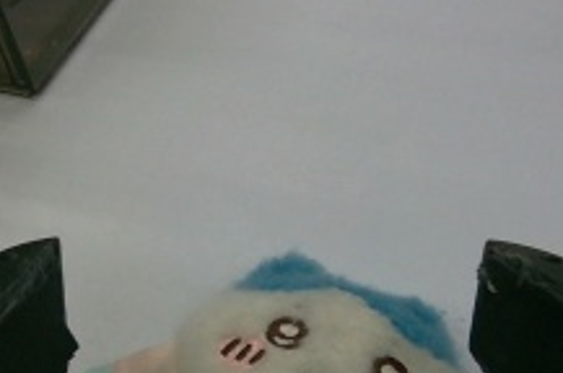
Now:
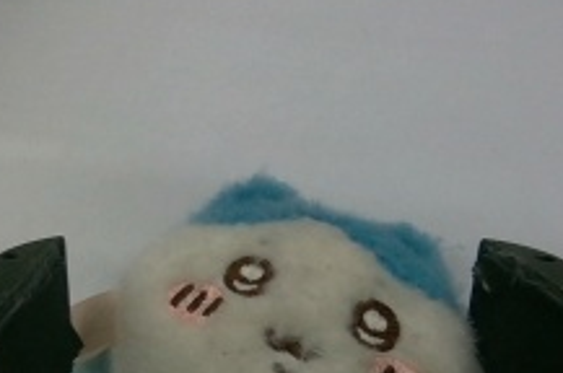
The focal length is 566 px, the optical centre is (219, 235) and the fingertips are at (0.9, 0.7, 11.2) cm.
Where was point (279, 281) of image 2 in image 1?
[311, 338]
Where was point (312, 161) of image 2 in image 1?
[337, 247]
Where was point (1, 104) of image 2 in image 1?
[66, 183]
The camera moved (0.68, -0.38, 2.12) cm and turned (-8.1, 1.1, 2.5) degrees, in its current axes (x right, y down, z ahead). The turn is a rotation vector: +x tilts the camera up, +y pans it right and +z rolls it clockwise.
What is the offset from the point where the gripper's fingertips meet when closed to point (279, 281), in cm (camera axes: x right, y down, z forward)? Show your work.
Same point in image 1: (311, 338)
Lens distortion: small
Without the rotation = (311, 338) rotated by (8.1, -1.1, -2.5) degrees = (301, 253)
Parallax in y = 253 - 281 = -28 px
Pixels from centre = 253 - 235 = 18 px
Depth = (focal length * move down - pixels from centre * move ahead) / parallax = (566 * (-0.38) - 18 * 2.12) / (-28) = (-215.08 - 38.16) / (-28) = -253.24 / (-28) = 9.0 cm
Right of the camera = (x - centre x) * depth / focal length = (279 - 219) * 9.0 / 566 = 1.0 cm
Down from the camera = (y - centre y) * depth / focal length = (281 - 235) * 9.0 / 566 = 0.7 cm
From the fingertips = (right, down, depth) - fingertips = (1.0, 0.7, 9.0) - (0.9, 0.7, 11.2) = (0.1, 0.0, -2.2) cm
If I closed now, would that point be between the fingertips? yes
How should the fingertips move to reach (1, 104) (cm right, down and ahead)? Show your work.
Same point in image 1: (66, 183)
Lens distortion: small
Without the rotation = (66, 183) rotated by (8.1, -1.1, -2.5) degrees = (47, 107)
Parallax in x = 47 - 1 = 46 px
Pixels from centre = 47 - 219 = -172 px
Depth = (focal length * move right - pixels from centre * move ahead) / parallax = (566 * 0.68 - (-172) * 2.12) / 46 = (384.88 - (-364.64)) / 46 = 749.52 / 46 = 16.3 cm
Right of the camera = (x - centre x) * depth / focal length = (1 - 219) * 16.3 / 566 = -6.3 cm
Down from the camera = (y - centre y) * depth / focal length = (104 - 235) * 16.3 / 566 = -3.8 cm
From the fingertips = (right, down, depth) - fingertips = (-6.3, -3.8, 16.3) - (0.9, 0.7, 11.2) = (-7.2, -4.5, 5.1) cm
If I closed now, would that point be between the fingertips? no
